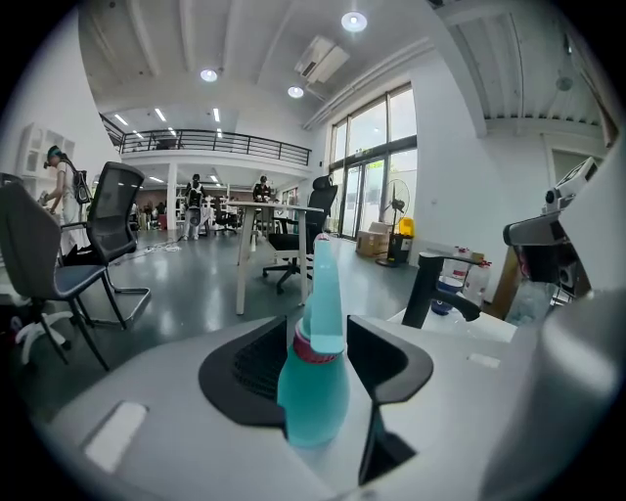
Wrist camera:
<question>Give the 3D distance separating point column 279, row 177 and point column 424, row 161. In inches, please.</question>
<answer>211.8 inches</answer>
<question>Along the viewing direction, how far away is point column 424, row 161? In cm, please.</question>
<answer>I'd estimate 213.3 centimetres.</answer>
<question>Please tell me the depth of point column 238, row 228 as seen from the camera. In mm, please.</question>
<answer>Its depth is about 4517 millimetres.</answer>
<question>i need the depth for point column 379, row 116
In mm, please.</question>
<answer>Roughly 3083 millimetres from the viewpoint.</answer>
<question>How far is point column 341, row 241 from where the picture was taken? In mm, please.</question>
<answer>Around 4276 millimetres.</answer>
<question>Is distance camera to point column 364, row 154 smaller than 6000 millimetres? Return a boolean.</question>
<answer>true</answer>
